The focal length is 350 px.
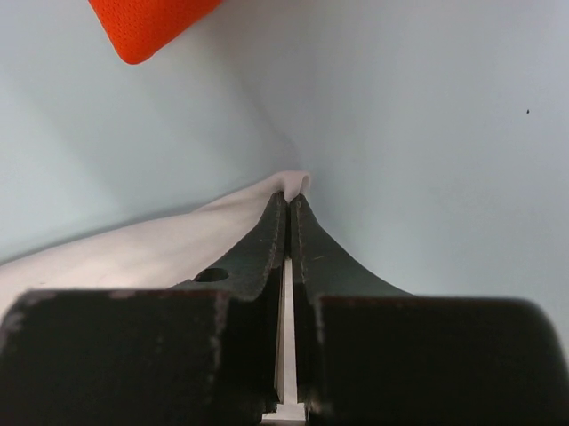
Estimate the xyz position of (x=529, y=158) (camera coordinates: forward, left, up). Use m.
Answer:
(0.145, -0.102, 0.021)

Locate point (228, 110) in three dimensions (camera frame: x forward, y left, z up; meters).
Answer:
(0.167, 0.030, 0.047)

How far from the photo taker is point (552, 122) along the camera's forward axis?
5.52 inches

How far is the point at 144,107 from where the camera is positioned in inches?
6.94

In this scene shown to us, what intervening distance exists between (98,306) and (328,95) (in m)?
0.14

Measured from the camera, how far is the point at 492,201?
15.3 cm

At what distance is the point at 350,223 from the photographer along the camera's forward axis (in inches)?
6.63

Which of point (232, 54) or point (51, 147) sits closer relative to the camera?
point (232, 54)

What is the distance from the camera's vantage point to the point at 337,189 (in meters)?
0.17

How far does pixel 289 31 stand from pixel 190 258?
122mm

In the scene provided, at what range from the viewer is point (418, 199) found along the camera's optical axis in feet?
0.52

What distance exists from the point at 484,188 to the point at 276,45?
4.42 inches

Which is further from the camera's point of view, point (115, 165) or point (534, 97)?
point (115, 165)

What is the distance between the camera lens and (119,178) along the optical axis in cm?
19.0

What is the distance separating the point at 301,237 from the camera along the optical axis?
0.326 ft

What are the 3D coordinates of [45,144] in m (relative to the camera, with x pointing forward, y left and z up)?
(0.194, 0.140, 0.036)

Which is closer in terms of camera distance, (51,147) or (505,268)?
(505,268)

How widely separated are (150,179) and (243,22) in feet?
0.30

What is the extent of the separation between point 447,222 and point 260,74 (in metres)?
0.11

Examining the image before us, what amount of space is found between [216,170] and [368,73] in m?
0.09

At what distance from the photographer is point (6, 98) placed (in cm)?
19.2
